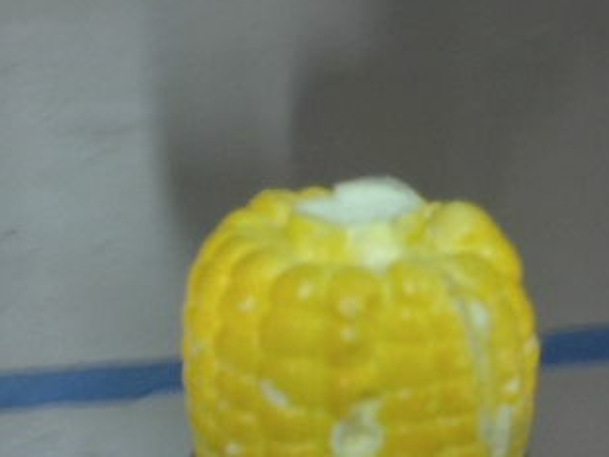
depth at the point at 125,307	21 cm.
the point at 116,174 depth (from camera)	20 cm.
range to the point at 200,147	20 cm.
